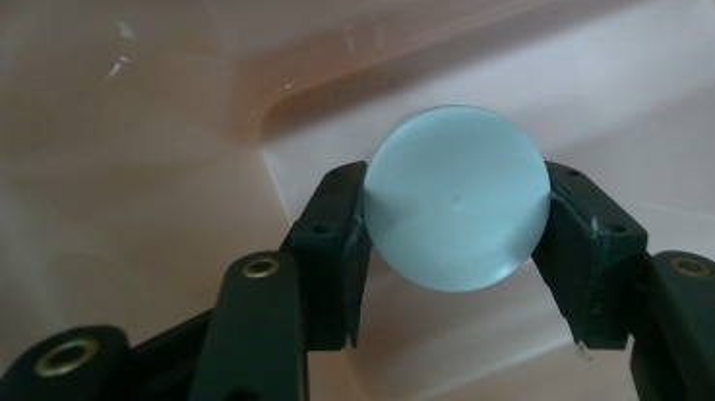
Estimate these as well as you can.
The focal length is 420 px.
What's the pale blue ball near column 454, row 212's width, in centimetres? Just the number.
3.8
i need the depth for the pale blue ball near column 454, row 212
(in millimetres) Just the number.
85
